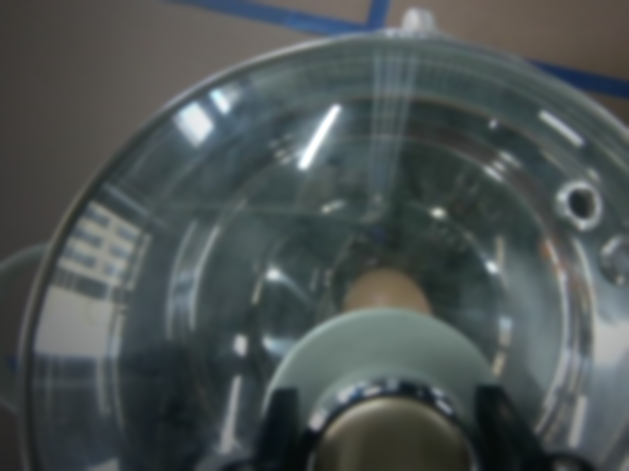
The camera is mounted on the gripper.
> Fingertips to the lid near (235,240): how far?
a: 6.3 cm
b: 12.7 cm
b: 12.7 cm
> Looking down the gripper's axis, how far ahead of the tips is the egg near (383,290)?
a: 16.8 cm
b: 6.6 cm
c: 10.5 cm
c: 10.5 cm
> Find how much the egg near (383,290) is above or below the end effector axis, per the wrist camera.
Up: 1.3 cm
